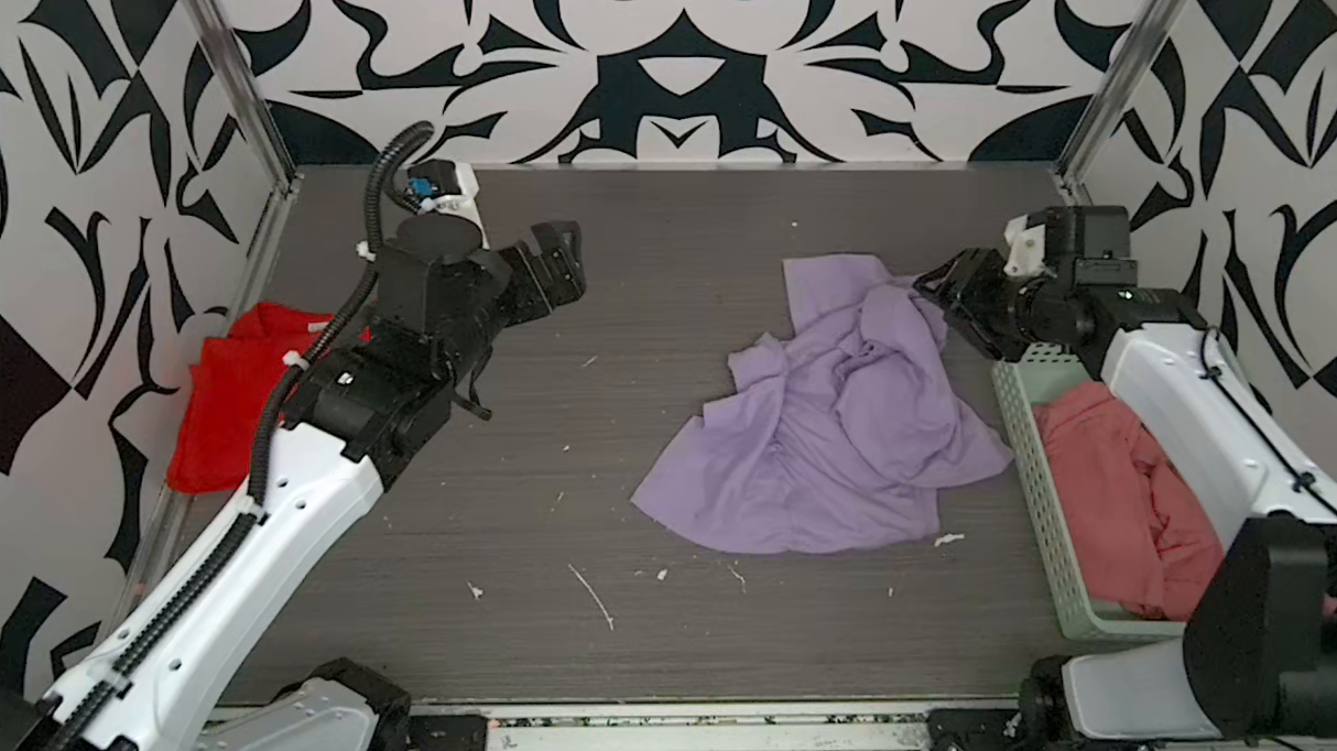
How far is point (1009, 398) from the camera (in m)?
0.96
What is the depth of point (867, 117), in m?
1.23
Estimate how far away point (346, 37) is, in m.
1.11
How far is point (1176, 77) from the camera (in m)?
1.06
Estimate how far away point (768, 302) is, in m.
1.08
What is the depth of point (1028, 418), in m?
0.89
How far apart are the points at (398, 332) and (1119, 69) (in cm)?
103.6
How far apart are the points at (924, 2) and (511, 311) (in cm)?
72.6
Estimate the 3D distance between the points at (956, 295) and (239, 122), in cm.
98.1
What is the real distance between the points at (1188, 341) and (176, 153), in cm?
106.9
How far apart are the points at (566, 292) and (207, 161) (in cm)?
67.2
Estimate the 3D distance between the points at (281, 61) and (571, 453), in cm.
66.6
